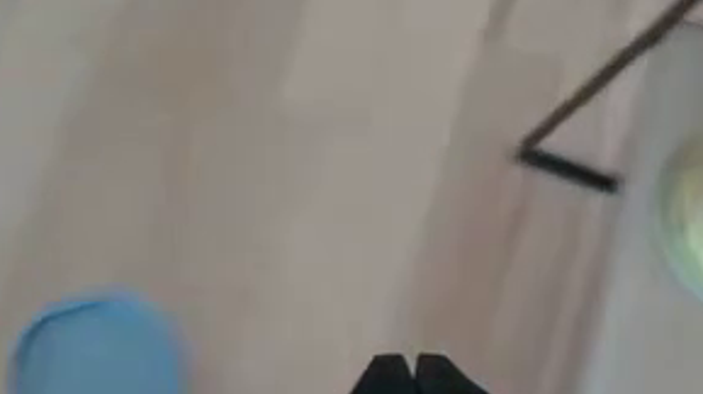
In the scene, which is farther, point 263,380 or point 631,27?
point 631,27

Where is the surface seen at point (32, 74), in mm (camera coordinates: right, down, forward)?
(-163, -62, 402)

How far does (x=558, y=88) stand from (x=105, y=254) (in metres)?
0.263

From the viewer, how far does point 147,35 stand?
1.376 ft

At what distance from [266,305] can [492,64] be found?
187mm

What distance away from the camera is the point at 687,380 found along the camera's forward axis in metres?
0.258

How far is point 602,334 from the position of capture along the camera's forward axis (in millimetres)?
258

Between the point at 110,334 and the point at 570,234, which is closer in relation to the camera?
the point at 110,334

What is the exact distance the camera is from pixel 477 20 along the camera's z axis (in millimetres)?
457

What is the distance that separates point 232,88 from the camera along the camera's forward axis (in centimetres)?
41.9

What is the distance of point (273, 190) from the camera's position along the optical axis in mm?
407

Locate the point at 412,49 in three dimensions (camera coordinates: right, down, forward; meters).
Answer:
(0.033, -0.080, 0.444)

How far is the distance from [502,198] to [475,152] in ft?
0.095

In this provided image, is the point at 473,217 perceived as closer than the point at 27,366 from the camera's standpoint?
No

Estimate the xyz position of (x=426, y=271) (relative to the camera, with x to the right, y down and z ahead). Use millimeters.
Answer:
(39, 39, 408)

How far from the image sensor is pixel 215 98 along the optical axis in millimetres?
416

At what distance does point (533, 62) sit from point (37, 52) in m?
0.269

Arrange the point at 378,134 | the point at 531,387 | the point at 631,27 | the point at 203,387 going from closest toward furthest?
the point at 203,387, the point at 531,387, the point at 378,134, the point at 631,27

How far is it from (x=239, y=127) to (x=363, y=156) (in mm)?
67

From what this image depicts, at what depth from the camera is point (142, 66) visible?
414 millimetres

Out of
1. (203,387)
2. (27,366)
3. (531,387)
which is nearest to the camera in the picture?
(27,366)

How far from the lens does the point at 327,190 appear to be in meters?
0.412

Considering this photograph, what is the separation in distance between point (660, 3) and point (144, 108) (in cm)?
30.7
